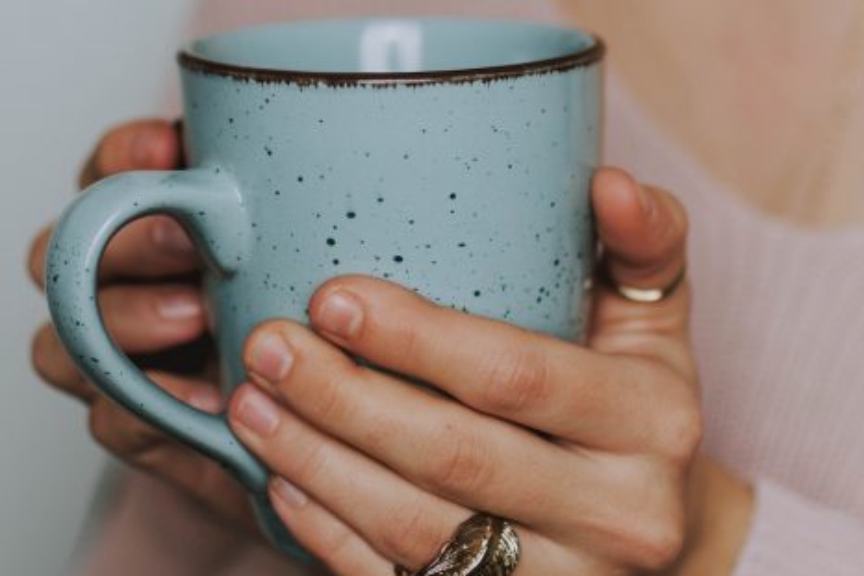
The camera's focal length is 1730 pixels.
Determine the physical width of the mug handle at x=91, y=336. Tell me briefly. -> Roughly 4.0 centimeters.
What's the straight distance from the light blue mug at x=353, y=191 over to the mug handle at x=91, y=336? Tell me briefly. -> approx 5.9 centimeters
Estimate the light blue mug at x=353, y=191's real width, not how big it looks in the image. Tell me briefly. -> 11.6 centimeters, roughly.
